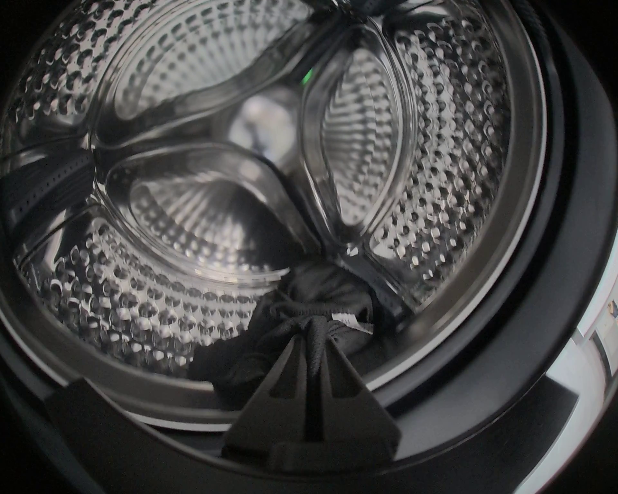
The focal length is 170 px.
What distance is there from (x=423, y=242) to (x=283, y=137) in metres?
0.252

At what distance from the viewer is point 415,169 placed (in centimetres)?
24.5

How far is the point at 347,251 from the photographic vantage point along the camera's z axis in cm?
32.3

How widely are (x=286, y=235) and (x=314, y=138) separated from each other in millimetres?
151

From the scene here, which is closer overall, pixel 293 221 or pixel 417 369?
pixel 417 369

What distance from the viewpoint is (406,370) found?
8.8cm

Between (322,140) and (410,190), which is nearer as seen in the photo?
(322,140)

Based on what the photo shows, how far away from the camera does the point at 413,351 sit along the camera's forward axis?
0.314ft

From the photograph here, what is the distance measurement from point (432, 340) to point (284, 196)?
0.228m

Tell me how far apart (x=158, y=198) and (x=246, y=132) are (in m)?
0.157

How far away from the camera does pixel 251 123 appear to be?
0.528 feet

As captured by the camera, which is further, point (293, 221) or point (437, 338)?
point (293, 221)

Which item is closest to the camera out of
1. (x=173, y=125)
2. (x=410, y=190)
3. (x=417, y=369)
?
(x=417, y=369)

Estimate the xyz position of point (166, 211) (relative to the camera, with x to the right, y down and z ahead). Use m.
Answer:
(-0.205, -0.051, 0.195)

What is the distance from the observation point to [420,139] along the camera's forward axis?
221 mm

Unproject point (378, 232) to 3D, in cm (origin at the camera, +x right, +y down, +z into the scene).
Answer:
(13.7, -2.9, 30.9)

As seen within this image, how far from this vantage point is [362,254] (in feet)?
1.049

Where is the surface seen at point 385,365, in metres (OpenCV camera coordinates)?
(0.055, 0.084, 0.096)

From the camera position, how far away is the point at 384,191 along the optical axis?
293 millimetres

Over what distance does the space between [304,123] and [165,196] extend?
0.212 meters

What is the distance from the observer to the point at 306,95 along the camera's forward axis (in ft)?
0.514

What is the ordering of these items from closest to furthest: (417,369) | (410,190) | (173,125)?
(417,369) → (173,125) → (410,190)

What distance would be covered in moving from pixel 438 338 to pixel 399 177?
0.893ft
